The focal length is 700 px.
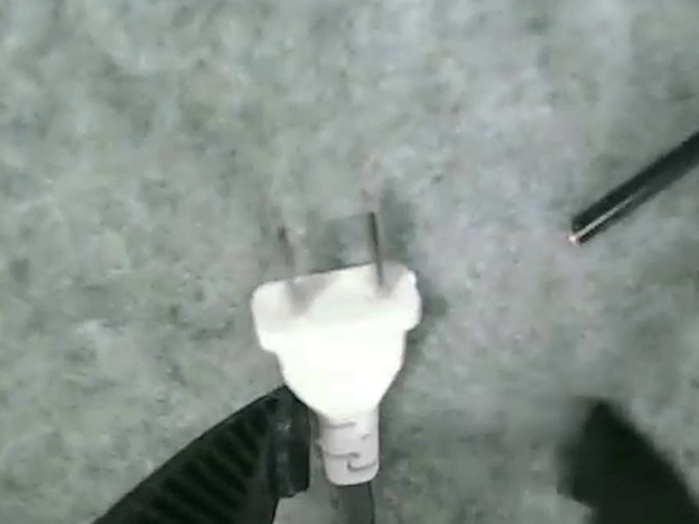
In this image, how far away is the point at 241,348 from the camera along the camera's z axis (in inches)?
4.67

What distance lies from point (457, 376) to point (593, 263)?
0.030 m

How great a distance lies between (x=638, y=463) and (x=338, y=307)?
5.2 cm

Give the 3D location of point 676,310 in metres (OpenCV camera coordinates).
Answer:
(0.054, 0.008, 0.115)

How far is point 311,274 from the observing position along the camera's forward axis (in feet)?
0.370

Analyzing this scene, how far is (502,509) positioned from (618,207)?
0.206 feet

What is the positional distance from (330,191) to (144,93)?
0.030 metres

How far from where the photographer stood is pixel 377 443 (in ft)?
0.401

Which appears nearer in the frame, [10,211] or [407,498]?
[10,211]

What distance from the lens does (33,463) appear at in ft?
0.420

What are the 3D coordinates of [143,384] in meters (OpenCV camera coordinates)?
(-0.035, 0.021, 0.121)

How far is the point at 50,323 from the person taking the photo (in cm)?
11.7

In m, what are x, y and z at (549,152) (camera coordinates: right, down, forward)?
(0.030, -0.016, 0.105)

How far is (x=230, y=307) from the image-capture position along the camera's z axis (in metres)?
0.116

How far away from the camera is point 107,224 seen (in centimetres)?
11.0

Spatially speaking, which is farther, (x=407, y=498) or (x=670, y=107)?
(x=407, y=498)

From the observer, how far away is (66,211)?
0.358 feet

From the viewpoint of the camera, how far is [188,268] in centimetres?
11.3

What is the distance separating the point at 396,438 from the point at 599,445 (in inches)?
1.39

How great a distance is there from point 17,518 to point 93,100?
0.082m
